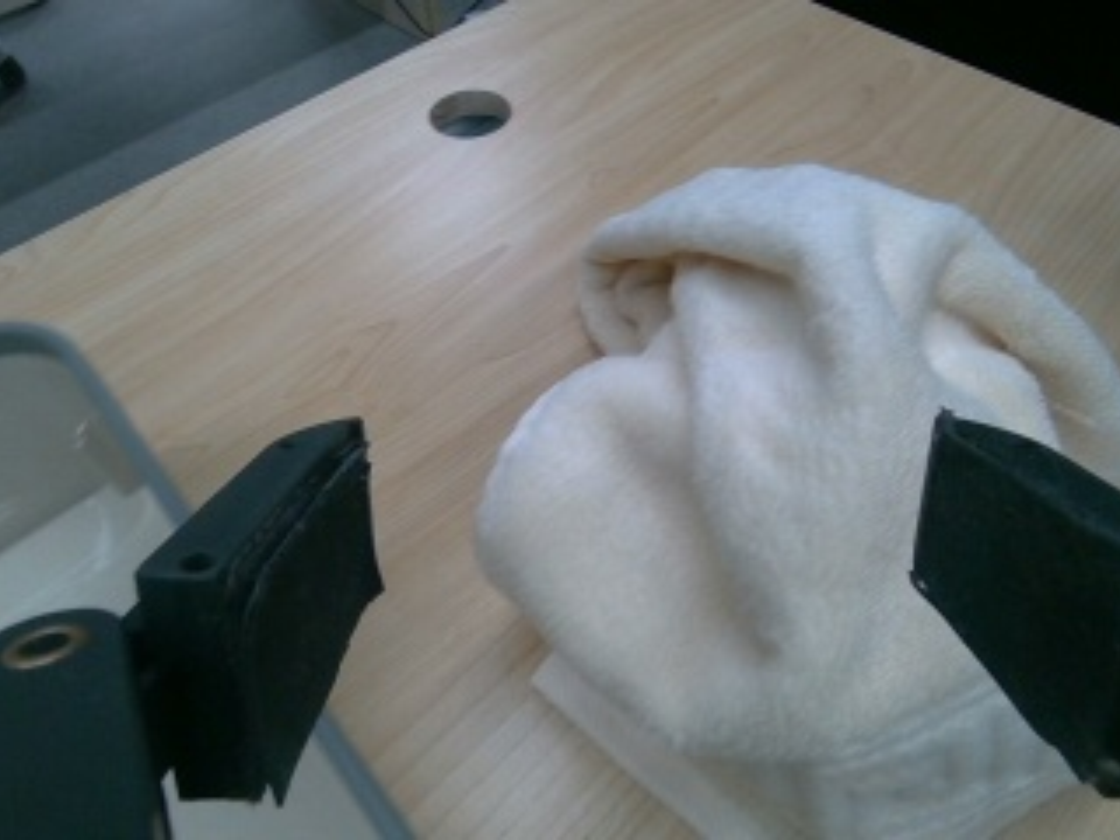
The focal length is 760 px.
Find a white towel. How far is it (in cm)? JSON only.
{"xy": [810, 306], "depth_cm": 17.9}
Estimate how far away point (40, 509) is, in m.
0.288
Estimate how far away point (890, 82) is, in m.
0.453
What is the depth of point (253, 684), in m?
0.066
